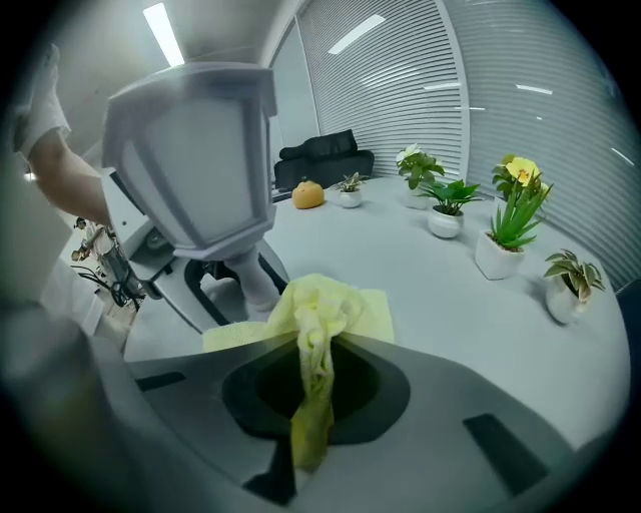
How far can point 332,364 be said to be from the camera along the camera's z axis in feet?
0.305

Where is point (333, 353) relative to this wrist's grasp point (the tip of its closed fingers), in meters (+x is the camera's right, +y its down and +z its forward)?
(0.017, 0.015, -0.013)

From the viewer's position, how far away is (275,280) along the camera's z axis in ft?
0.496

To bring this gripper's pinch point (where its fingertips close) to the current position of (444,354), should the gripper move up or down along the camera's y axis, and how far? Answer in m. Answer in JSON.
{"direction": "down", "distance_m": 0.029}

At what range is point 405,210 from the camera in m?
0.329

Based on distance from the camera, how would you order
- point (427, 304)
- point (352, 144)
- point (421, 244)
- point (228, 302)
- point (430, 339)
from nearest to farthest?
1. point (430, 339)
2. point (427, 304)
3. point (228, 302)
4. point (421, 244)
5. point (352, 144)

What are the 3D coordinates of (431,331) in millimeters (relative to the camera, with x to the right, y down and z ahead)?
(102, 69, 110)

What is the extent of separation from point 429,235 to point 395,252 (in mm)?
89

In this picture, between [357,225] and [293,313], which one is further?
[357,225]

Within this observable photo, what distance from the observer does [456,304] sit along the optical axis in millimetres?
123

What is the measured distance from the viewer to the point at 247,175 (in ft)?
0.158

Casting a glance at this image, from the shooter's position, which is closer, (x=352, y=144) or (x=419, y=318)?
(x=419, y=318)

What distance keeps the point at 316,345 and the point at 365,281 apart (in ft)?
0.347

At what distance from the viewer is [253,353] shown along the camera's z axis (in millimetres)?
65

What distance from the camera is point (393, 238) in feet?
0.779

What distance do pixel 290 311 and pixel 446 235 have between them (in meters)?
0.263

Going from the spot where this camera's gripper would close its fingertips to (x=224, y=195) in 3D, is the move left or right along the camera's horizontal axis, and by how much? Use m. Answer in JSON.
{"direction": "left", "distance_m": 0.026}

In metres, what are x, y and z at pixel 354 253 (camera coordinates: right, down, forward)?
(0.052, -0.002, 0.221)

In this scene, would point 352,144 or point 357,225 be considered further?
point 352,144

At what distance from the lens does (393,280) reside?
0.168 metres

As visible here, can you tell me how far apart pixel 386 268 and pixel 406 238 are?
0.087m

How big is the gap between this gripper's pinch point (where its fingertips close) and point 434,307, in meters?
0.126

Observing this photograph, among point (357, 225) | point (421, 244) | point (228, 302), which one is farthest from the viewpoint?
point (357, 225)

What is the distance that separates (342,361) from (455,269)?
189mm

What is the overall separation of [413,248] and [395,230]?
62 millimetres

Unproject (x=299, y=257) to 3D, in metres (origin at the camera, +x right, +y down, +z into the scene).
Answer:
(-0.030, 0.003, 0.239)

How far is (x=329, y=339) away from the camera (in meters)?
0.094
